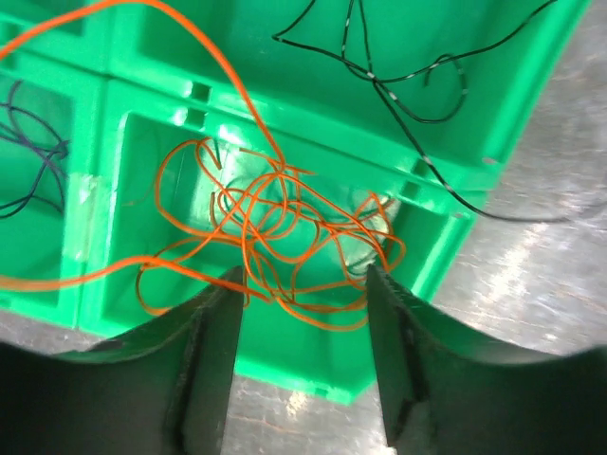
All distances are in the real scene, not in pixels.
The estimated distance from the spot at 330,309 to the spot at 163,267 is 10.7cm.
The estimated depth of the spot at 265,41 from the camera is 19.9cm.
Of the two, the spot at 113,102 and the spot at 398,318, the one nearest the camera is the spot at 398,318.
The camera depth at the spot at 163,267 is 22.2cm.
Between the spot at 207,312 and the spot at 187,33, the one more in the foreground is the spot at 207,312.
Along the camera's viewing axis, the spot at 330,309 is 24.3cm out.
